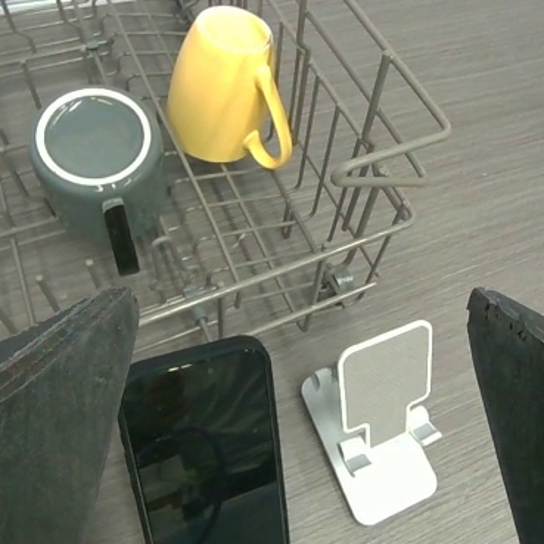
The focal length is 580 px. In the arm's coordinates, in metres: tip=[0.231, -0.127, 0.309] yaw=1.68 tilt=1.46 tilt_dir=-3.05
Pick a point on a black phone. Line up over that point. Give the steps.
Black phone: pixel (205, 456)
Going straight down, the gripper lands at: (258, 454)
Error right in the picture ≈ -0.026 m
Error up in the picture ≈ -0.003 m
Picture right, in the arm's axes = (cos(yaw), sin(yaw)) = (cos(1.68), sin(1.68)) = (-0.109, 0.994)
Picture up, in the arm's axes = (-sin(yaw), cos(yaw)) = (-0.994, -0.109)
Move = error right * picture right + error up * picture up = -0.026 * (-0.109, 0.994) + (-0.003) * (-0.994, -0.109) = (0.006, -0.026) m
Goal = tip + move = (0.231, -0.127) + (0.006, -0.026) = (0.237, -0.153) m
Length of the move = sqrt(0.006^2 + (-0.026)^2) = 0.027 m
Lined up already (within 0.02 m)? 0.027 >= 0.02, so no
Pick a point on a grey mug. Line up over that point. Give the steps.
Grey mug: pixel (99, 145)
Going straight down, the gripper lands at: (258, 454)
Error right in the picture ≈ -0.112 m
Error up in the picture ≈ 0.184 m
Picture right, in the arm's axes = (cos(yaw), sin(yaw)) = (cos(1.68), sin(1.68)) = (-0.109, 0.994)
Picture up, in the arm's axes = (-sin(yaw), cos(yaw)) = (-0.994, -0.109)
Move = error right * picture right + error up * picture up = -0.112 * (-0.109, 0.994) + 0.184 * (-0.994, -0.109) = (-0.171, -0.131) m
Goal = tip + move = (0.231, -0.127) + (-0.171, -0.131) = (0.060, -0.258) m
Length of the move = sqrt((-0.171)^2 + (-0.131)^2) = 0.215 m
Lined up already (within 0.02 m)? 0.215 >= 0.02, so no
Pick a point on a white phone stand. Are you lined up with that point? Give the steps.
White phone stand: pixel (379, 420)
Going straight down, the gripper lands at: (258, 454)
Error right in the picture ≈ 0.079 m
Error up in the picture ≈ 0.035 m
Picture right, in the arm's axes = (cos(yaw), sin(yaw)) = (cos(1.68), sin(1.68)) = (-0.109, 0.994)
Picture up, in the arm's axes = (-sin(yaw), cos(yaw)) = (-0.994, -0.109)
Move = error right * picture right + error up * picture up = 0.079 * (-0.109, 0.994) + 0.035 * (-0.994, -0.109) = (-0.043, 0.075) m
Goal = tip + move = (0.231, -0.127) + (-0.043, 0.075) = (0.188, -0.052) m
Length of the move = sqrt((-0.043)^2 + 0.075^2) = 0.086 m
Lined up (within 0.02 m)? 0.086 >= 0.02, so no
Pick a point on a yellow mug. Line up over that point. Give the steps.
Yellow mug: pixel (226, 84)
Going straight down, the gripper lands at: (258, 454)
Error right in the picture ≈ -0.036 m
Error up in the picture ≈ 0.252 m
Picture right, in the arm's axes = (cos(yaw), sin(yaw)) = (cos(1.68), sin(1.68)) = (-0.109, 0.994)
Picture up, in the arm's axes = (-sin(yaw), cos(yaw)) = (-0.994, -0.109)
Move = error right * picture right + error up * picture up = -0.036 * (-0.109, 0.994) + 0.252 * (-0.994, -0.109) = (-0.247, -0.063) m
Goal = tip + move = (0.231, -0.127) + (-0.247, -0.063) = (-0.016, -0.190) m
Length of the move = sqrt((-0.247)^2 + (-0.063)^2) = 0.255 m
Lined up already (within 0.02 m)? 0.255 >= 0.02, so no
